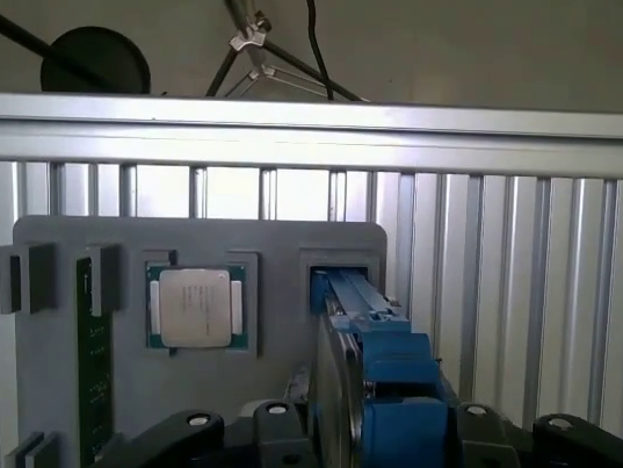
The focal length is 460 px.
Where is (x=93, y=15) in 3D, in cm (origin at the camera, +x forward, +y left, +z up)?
(105.7, 49.6, 49.7)

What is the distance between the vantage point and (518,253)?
0.272 m

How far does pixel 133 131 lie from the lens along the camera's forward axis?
264mm

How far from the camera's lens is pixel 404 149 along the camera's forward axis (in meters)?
0.268

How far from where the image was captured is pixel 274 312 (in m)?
0.254

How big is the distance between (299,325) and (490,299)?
4.54 inches

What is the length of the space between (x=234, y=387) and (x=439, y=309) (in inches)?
4.97

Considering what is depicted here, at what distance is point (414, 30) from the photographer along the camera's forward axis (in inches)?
41.87

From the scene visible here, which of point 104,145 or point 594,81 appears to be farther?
point 594,81

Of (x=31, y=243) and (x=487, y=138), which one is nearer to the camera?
(x=31, y=243)

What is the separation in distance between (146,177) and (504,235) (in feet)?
0.697

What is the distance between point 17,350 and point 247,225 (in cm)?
14.5

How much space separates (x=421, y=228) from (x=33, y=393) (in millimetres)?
239

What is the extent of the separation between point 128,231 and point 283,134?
102 millimetres

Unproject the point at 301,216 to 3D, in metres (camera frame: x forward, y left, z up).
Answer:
(0.267, 0.006, 0.010)

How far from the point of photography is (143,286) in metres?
0.254

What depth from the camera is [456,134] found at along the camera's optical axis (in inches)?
10.65

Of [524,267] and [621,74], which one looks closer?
[524,267]

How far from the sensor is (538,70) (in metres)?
1.068

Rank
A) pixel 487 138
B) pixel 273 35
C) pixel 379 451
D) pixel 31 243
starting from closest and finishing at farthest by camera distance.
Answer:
1. pixel 379 451
2. pixel 31 243
3. pixel 487 138
4. pixel 273 35

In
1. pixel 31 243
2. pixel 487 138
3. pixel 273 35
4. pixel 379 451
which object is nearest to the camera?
pixel 379 451

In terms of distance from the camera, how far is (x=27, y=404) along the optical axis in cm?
25.8

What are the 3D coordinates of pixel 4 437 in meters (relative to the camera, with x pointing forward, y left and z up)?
(0.263, 0.174, -0.115)
